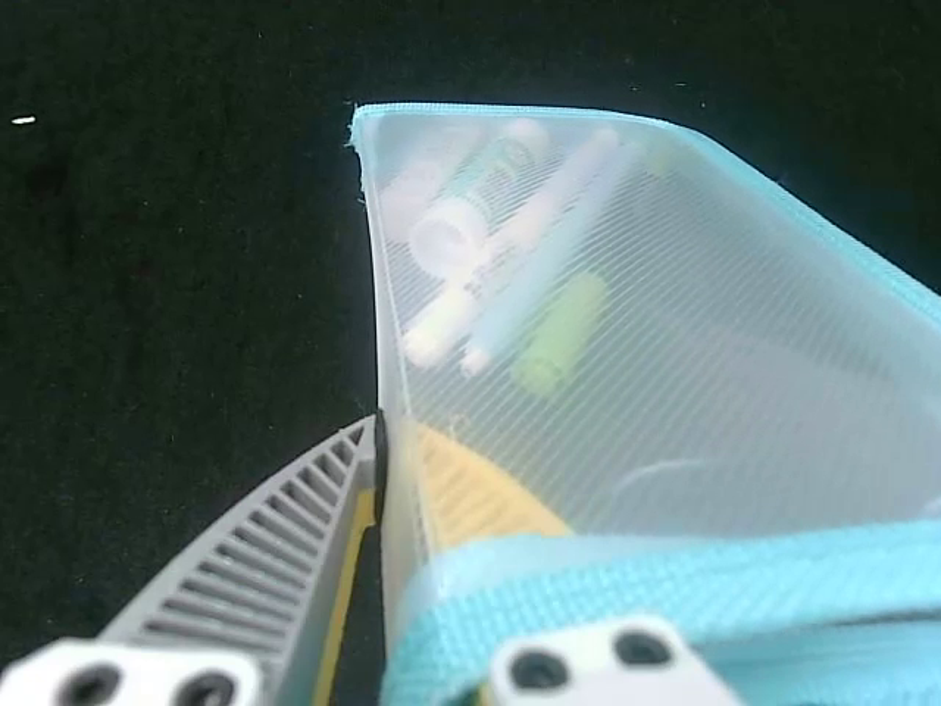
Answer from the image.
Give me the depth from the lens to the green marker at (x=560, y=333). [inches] 9.0in.
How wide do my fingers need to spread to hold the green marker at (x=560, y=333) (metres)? 0.018m.
